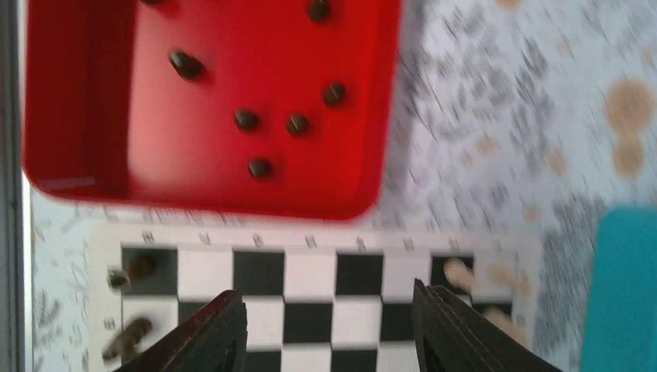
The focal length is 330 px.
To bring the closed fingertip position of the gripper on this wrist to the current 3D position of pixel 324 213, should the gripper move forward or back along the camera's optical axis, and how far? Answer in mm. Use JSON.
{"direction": "forward", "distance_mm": 144}

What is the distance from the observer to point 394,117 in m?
0.244

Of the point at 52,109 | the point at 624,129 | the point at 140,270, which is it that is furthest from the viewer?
the point at 624,129

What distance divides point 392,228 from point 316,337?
10.0cm

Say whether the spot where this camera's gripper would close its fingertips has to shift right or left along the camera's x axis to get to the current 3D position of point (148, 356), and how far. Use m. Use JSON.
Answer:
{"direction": "left", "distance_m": 0.034}

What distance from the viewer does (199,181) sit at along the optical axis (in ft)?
0.742

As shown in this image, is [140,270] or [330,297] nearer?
[140,270]

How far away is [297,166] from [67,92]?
14.2 cm

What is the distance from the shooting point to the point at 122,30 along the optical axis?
21.1 cm

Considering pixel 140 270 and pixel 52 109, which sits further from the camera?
pixel 140 270

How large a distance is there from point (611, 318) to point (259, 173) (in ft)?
0.965

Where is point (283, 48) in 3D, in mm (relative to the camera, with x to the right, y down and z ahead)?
(-32, -96, 226)

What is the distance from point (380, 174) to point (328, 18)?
0.119m

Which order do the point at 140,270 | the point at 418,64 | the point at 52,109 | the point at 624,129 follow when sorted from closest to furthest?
the point at 52,109, the point at 140,270, the point at 418,64, the point at 624,129

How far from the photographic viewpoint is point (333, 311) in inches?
9.80

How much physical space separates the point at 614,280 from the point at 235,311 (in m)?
0.306

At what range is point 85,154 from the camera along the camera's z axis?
0.214 metres

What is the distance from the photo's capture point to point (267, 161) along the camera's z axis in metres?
0.229

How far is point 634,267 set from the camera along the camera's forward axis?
0.245 metres

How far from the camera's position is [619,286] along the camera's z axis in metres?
0.255

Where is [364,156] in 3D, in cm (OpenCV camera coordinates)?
(2.5, -2.3, 23.7)

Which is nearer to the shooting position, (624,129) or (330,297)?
(330,297)

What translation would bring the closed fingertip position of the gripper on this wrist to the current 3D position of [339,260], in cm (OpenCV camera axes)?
(0.5, 1.9, 15.1)

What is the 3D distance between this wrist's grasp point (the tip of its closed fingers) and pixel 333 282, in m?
0.156

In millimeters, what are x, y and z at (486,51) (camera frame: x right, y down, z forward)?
(118, -104, 249)

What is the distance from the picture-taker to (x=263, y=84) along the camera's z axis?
227 millimetres
